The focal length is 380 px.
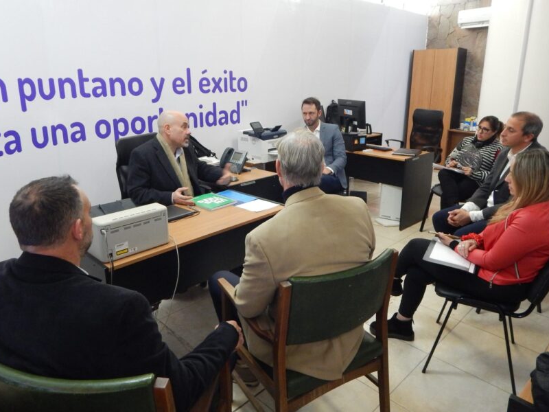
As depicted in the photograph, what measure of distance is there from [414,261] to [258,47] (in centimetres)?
319

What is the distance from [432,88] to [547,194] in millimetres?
5448

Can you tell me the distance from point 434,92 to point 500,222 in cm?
538

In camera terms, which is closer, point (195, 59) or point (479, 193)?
point (479, 193)

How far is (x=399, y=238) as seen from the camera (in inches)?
152

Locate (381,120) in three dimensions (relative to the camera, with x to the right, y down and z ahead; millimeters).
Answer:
(1846, -1470, 6622)

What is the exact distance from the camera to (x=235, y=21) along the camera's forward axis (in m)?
4.05

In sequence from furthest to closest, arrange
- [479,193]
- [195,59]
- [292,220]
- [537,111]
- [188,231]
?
1. [537,111]
2. [195,59]
3. [479,193]
4. [188,231]
5. [292,220]

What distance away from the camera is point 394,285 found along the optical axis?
2.47 metres

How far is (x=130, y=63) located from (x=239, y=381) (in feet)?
9.04

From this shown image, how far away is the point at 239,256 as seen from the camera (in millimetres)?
2443

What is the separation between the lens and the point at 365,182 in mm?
5911

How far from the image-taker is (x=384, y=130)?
6.75 metres

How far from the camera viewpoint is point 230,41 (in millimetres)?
4046

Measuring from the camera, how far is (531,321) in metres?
2.55

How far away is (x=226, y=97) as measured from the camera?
13.6 feet

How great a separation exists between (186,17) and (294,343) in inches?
131

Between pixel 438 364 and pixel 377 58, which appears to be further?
pixel 377 58

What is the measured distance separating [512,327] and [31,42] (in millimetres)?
3787

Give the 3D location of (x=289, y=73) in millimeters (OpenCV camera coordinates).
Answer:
(184, -1669, 4817)

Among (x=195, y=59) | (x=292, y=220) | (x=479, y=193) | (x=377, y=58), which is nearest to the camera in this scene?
(x=292, y=220)

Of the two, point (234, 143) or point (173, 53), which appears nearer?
point (173, 53)

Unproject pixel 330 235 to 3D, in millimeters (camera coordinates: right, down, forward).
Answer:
(197, 103, 1359)
